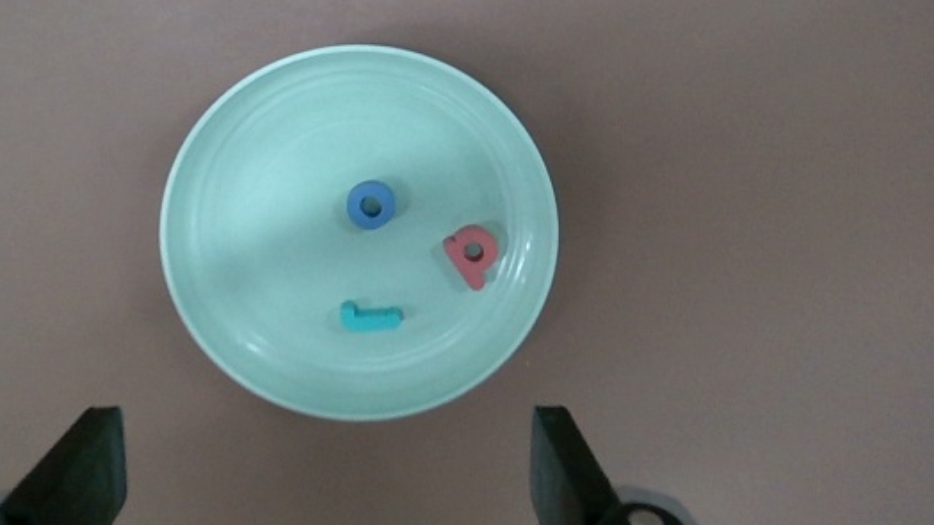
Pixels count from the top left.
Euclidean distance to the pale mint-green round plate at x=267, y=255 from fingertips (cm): 21.0
